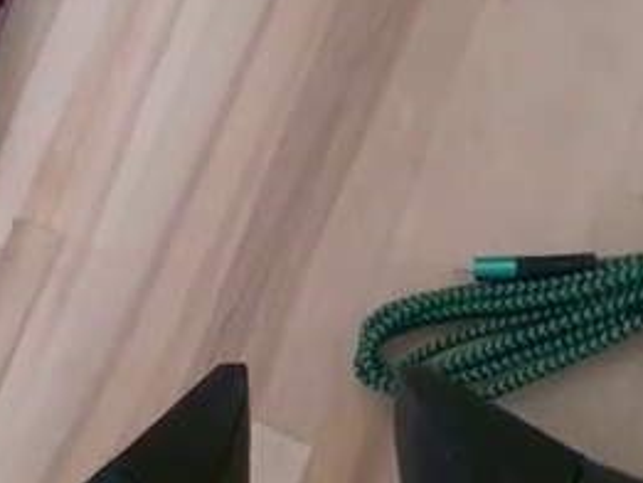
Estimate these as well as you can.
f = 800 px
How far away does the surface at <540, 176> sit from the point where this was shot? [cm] around 21.9 centimetres
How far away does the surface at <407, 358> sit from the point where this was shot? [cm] around 20.7 centimetres
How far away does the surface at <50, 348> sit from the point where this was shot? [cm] around 26.1 centimetres
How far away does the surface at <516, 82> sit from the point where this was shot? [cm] around 22.9 centimetres
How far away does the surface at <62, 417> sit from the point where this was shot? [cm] around 25.1 centimetres
